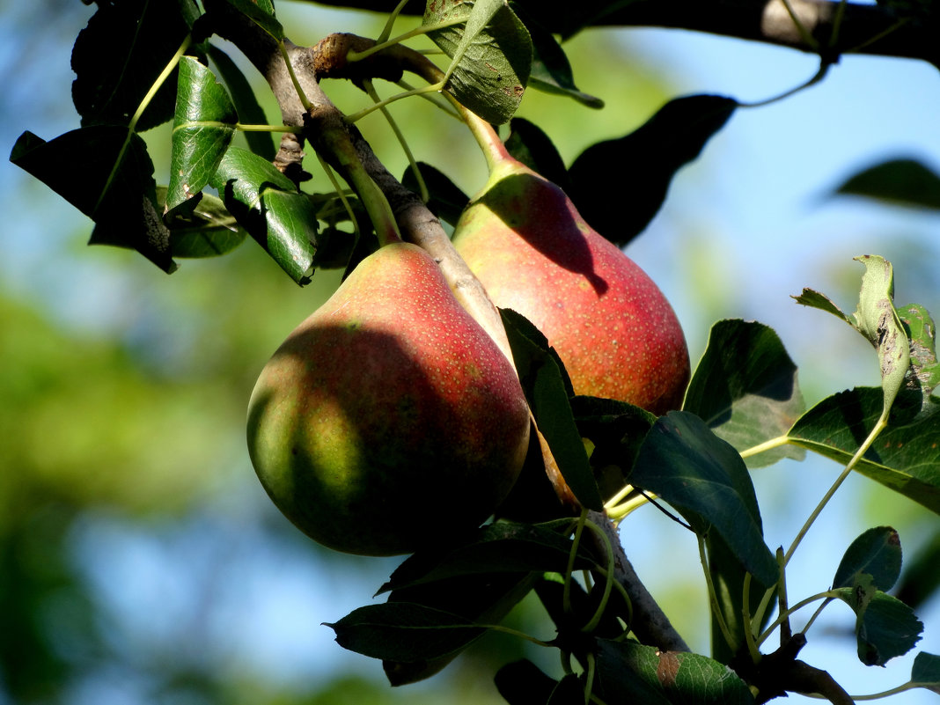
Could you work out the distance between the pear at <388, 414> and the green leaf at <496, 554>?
4.1 centimetres
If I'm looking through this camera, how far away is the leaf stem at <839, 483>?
33.4 centimetres
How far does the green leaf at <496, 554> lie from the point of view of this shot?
31.4 centimetres
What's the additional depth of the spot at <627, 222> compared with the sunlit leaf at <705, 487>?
19.8 centimetres
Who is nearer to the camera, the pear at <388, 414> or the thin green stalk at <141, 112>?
the pear
